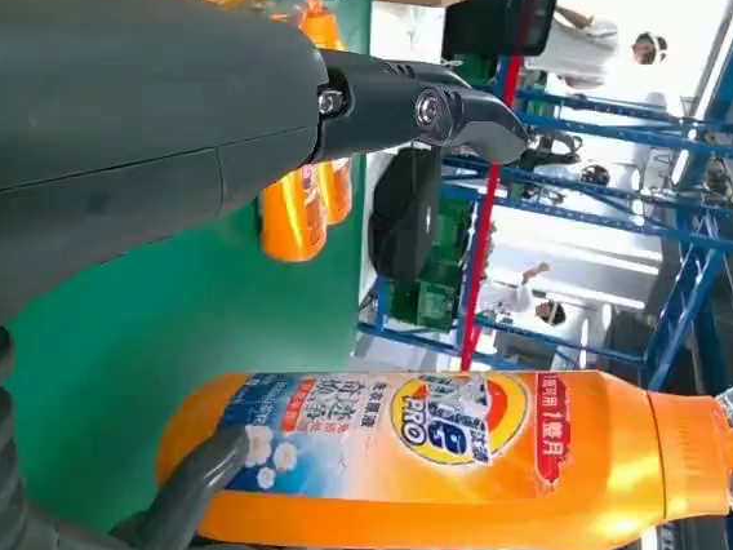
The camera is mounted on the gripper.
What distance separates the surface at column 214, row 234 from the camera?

approximately 605 mm

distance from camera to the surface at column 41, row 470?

approximately 429 mm

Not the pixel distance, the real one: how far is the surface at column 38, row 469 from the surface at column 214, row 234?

approximately 276 mm

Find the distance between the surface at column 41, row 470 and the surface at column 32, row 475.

approximately 9 mm

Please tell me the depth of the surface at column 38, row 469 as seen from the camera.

approximately 424 mm

